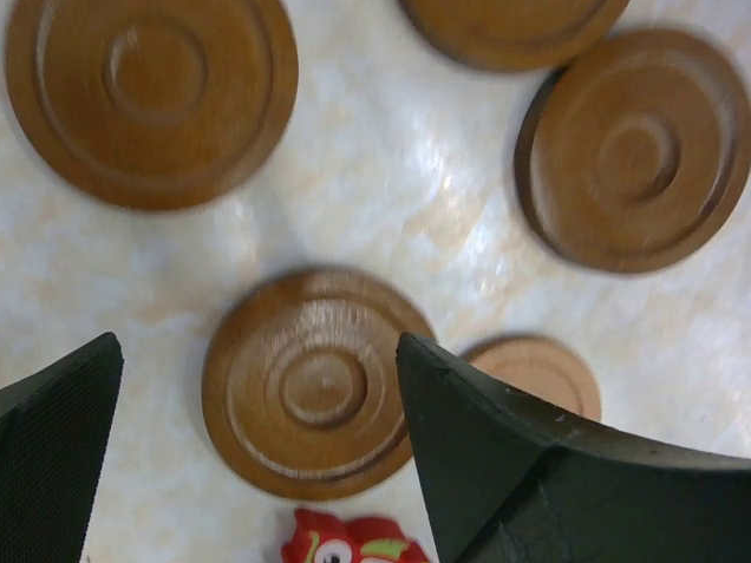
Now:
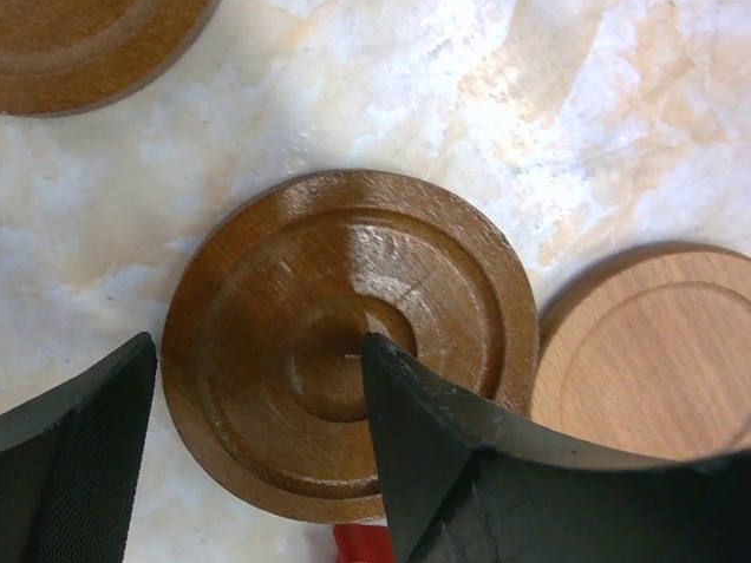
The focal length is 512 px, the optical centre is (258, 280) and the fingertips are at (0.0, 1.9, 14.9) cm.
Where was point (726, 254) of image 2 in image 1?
[554, 345]
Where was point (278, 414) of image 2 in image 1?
[273, 423]
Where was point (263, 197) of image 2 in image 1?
[280, 278]
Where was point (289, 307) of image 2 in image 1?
[290, 351]
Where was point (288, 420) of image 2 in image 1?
[280, 427]
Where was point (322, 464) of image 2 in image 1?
[300, 459]
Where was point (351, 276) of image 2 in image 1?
[331, 333]
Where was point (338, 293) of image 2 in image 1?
[322, 343]
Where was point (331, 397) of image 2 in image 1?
[310, 413]
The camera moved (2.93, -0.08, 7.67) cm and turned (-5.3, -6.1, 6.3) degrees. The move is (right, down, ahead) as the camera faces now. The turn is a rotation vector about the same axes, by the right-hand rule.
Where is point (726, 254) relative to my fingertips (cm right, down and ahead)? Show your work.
Same point in image 1: (554, 345)
Lens distortion: small
Corrected for the turn = (554, 345) rotated by (5.3, 6.1, -6.3) degrees = (633, 262)
Disparity in x = 633 - 726 = -93 px
Pixels from centre = 633 - 258 = 375 px
Depth = (focal length * move right - pixels from centre * move ahead) / disparity = (512 * 2.93 - 375 * 7.67) / (-93) = (1500.16 - 2876.25) / (-93) = -1376.09 / (-93) = 14.8 cm
Right of the camera ≈ 13.7 cm
Down from the camera ≈ -0.8 cm
Offset = (right, down, depth) - fingertips = (13.7, -0.8, 14.8) - (0.0, 1.9, 14.9) = (13.7, -2.7, -0.1) cm
Between the fingers? no
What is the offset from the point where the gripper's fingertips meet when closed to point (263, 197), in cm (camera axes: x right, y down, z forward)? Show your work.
Same point in image 1: (280, 278)
Lens distortion: small
Corrected for the turn = (280, 278) rotated by (5.3, 6.1, -6.3) degrees = (332, 225)
Disparity in x = 332 - 263 = 69 px
Pixels from centre = 332 - 258 = 74 px
Depth = (focal length * move right - pixels from centre * move ahead) / disparity = (512 * 2.93 - 74 * 7.67) / 69 = (1500.16 - 567.58) / 69 = 932.58 / 69 = 13.5 cm
Right of the camera = (x - centre x) * depth / focal length = (263 - 258) * 13.5 / 512 = 0.1 cm
Down from the camera = (y - centre y) * depth / focal length = (197 - 280) * 13.5 / 512 = -2.2 cm
Offset = (right, down, depth) - fingertips = (0.1, -2.2, 13.5) - (0.0, 1.9, 14.9) = (0.1, -4.1, -1.4) cm
Between the fingers? no
